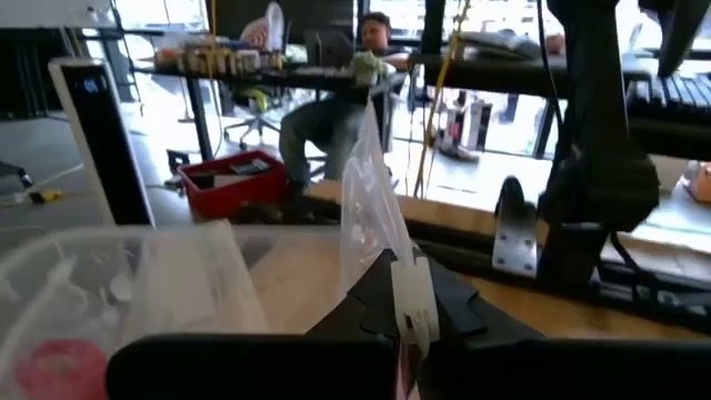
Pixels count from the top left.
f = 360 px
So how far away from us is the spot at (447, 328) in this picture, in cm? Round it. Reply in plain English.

The spot at (447, 328) is at a depth of 6cm.

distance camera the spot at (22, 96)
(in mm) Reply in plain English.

The range from the camera to the spot at (22, 96) is 3515mm.

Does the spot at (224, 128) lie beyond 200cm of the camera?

Yes

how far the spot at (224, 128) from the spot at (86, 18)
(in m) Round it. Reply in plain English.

The estimated distance from the spot at (86, 18) to the spot at (224, 128) is 1.81m.

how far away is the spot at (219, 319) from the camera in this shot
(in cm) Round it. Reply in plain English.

The depth of the spot at (219, 319) is 34cm.

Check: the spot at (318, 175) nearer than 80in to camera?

No

